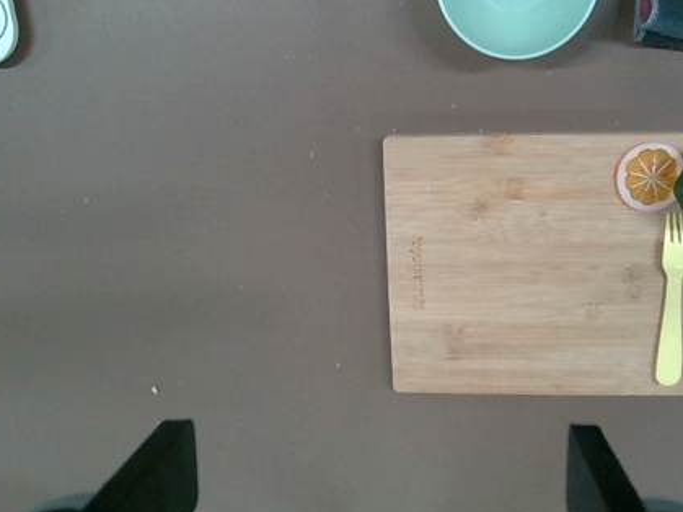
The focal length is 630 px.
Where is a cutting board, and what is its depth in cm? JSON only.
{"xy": [558, 264], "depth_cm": 54.9}
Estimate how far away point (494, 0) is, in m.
0.500
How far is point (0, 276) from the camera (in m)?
0.600
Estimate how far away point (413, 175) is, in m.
0.538
